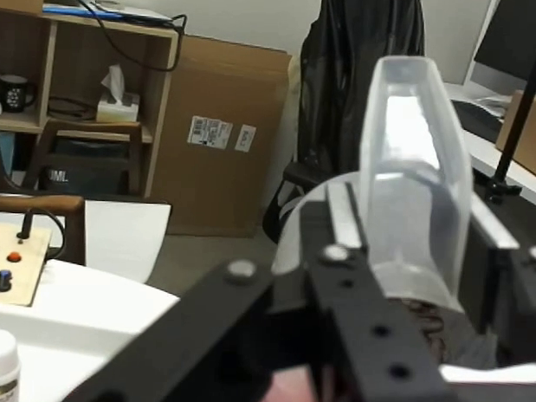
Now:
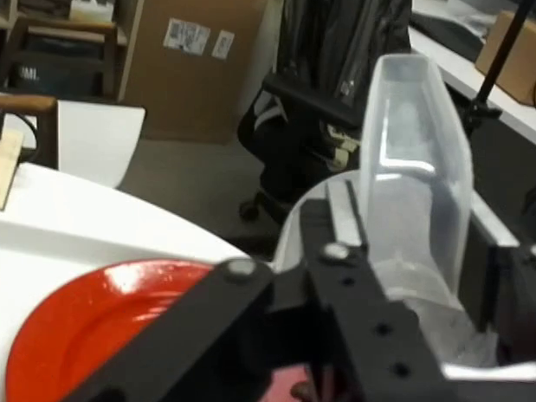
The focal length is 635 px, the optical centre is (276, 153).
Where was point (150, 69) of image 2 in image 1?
[174, 166]
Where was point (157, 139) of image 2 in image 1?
[183, 235]
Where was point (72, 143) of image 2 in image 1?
[99, 241]
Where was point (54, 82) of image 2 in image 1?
[82, 183]
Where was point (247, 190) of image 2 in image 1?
hidden
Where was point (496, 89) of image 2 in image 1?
[514, 165]
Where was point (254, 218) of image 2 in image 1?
hidden
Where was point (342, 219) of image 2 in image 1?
on the gripper
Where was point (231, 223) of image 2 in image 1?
hidden
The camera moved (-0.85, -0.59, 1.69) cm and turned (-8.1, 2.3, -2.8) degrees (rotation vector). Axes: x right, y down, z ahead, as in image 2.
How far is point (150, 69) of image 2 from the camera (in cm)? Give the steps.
Match in image 1: (174, 166)
Lens distortion: small
Without the rotation = (174, 166) rotated by (8.1, -2.3, 2.8) degrees = (148, 70)
Disparity in x = 148 − 150 = -2 px, too small to triangulate
Estimated depth ≈ 236.5 cm
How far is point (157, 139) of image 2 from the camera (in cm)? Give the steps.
Match in image 1: (183, 235)
Lens distortion: small
Without the rotation = (183, 235) rotated by (8.1, -2.3, 2.8) degrees = (156, 140)
Disparity in x = 156 − 157 = -1 px, too small to triangulate
Estimated depth ≈ 250.6 cm
